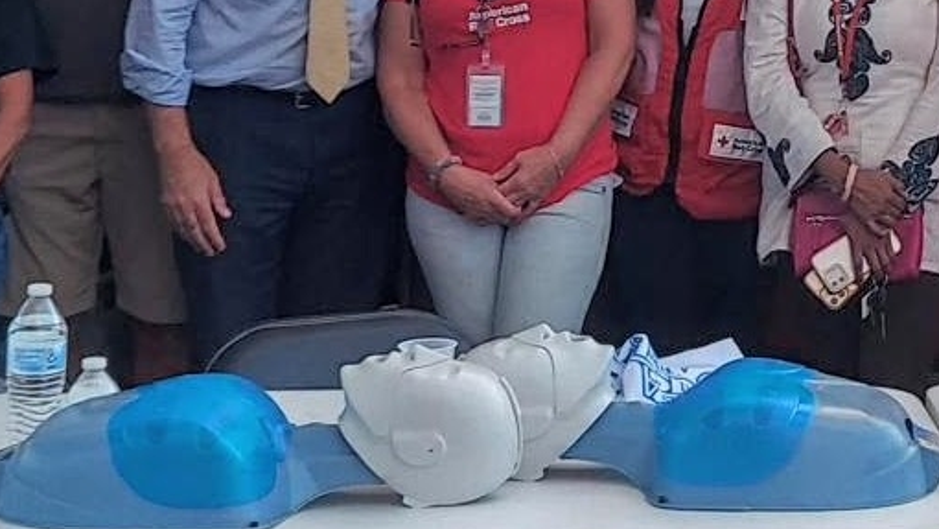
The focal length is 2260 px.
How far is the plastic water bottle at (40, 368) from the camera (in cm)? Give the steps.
Endpoints: (32, 284), (32, 432)
Physical size ≈ 18.8 cm
Size in pixels = 432 − 284 = 148 px
Depth = focal length × physical size ÷ size in pixels = 2260 × 18.8 ÷ 148 = 287.1 cm
